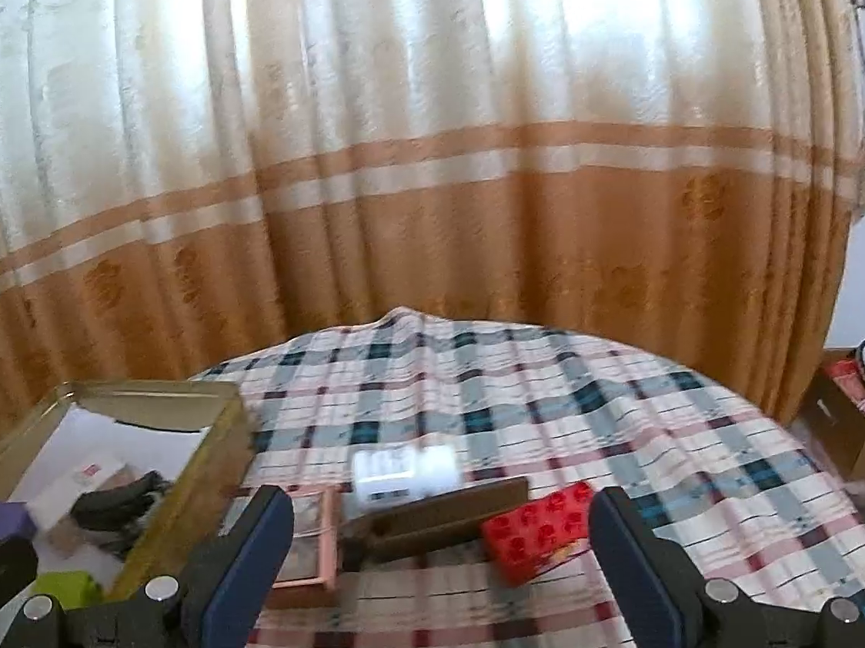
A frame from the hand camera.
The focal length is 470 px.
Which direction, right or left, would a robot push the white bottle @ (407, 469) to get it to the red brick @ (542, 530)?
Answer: right
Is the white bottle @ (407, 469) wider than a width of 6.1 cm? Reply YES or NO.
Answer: NO.
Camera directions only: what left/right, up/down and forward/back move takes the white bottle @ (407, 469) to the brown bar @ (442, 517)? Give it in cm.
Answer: right: 1.8, down: 2.2, back: 1.3
